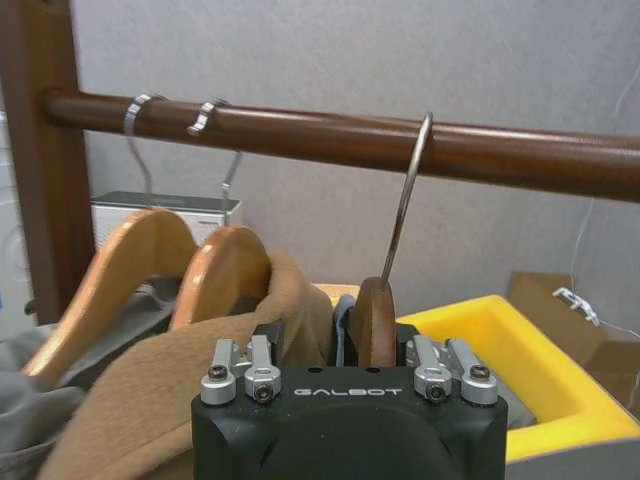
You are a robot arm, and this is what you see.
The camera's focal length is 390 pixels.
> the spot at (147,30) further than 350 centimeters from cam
Nope
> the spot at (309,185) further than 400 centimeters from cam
Nope
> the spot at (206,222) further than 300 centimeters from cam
Nope
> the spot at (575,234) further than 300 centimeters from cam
Nope
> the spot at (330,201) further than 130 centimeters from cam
Yep
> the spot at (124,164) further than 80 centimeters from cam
Yep
